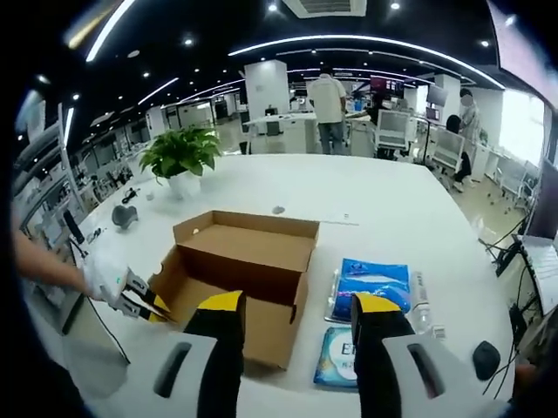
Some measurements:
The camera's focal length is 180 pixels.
- is the surface at (209, 107) more distant from the lens than the surface at (230, 277)
Write 1 for yes and 0 for no.
- 1
- Guess how far the surface at (370, 124) is from the lens. Reply in plain English.
- The surface at (370, 124) sits about 2.50 meters away.
- From the camera, how far is the surface at (299, 100)? Reply in plain English.
- Roughly 4.91 meters.
- How far from the camera would you say the surface at (209, 263) is? Reply in plain English.
- 0.34 meters from the camera.
- If I drew a straight line from the surface at (405, 200) to the surface at (230, 277), how long would it be? Reply in plain English.
- Roughly 0.62 meters.
- Does the surface at (263, 80) appear closer to the camera than the surface at (405, 200) in this picture? Write 1 for yes and 0 for no.
- 0
- What distance is there between the surface at (263, 80) and the surface at (209, 263)? Reply in plain English.
- Best guess: 5.88 meters.
- How far off is the surface at (209, 107) from the surface at (299, 100)? Reply in plain English.
- Straight line: 3.20 meters.
